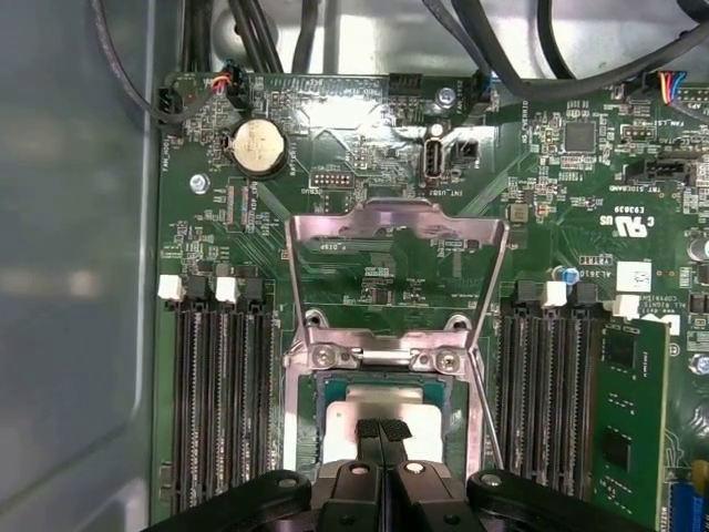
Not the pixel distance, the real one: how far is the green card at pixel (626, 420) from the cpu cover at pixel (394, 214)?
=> 10.7 cm
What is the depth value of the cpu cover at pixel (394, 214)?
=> 16.9 cm
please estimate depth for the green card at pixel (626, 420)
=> 14.6 cm
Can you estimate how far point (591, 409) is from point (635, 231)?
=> 7.0 cm
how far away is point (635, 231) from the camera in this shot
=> 16.7 cm
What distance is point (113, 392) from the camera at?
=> 15.0 cm
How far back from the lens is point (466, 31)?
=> 12.9 cm
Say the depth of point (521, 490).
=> 10.3 cm
